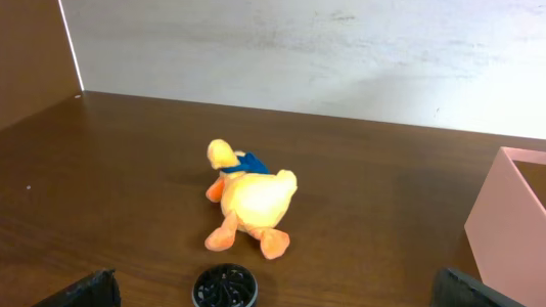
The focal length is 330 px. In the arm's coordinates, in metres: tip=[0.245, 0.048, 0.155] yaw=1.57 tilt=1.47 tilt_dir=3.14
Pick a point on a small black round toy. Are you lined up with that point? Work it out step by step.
Small black round toy: pixel (225, 292)
Where the gripper would land if lowered vertically: below the image
Gap right in the image ≈ -0.035 m
Gap up in the image ≈ 0.106 m
Image right, in the arm's axes = (cos(yaw), sin(yaw)) = (cos(1.57), sin(1.57)) = (0.001, 1.000)
Image up, in the arm's axes = (-sin(yaw), cos(yaw)) = (-1.000, 0.001)
Move = gap right × image right + gap up × image up = -0.035 × (0.001, 1.000) + 0.106 × (-1.000, 0.001) = (-0.106, -0.035) m
Target = tip + move = (0.245, 0.048) + (-0.106, -0.035) = (0.139, 0.013) m
Length of the move = √((-0.106)² + (-0.035)²) = 0.112 m
Lined up (within 0.02 m)? 0.112 ≥ 0.02, so no
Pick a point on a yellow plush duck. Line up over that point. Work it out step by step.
Yellow plush duck: pixel (252, 192)
Where the gripper would land if lowered vertically: below the image
Gap right in the image ≈ -0.020 m
Gap up in the image ≈ 0.199 m
Image right, in the arm's axes = (cos(yaw), sin(yaw)) = (cos(1.57), sin(1.57)) = (0.001, 1.000)
Image up, in the arm's axes = (-sin(yaw), cos(yaw)) = (-1.000, 0.001)
Move = gap right × image right + gap up × image up = -0.020 × (0.001, 1.000) + 0.199 × (-1.000, 0.001) = (-0.199, -0.020) m
Target = tip + move = (0.245, 0.048) + (-0.199, -0.020) = (0.046, 0.028) m
Length of the move = √((-0.199)² + (-0.020)²) = 0.200 m
Lined up before the move (within 0.02 m)? 0.200 ≥ 0.02, so no
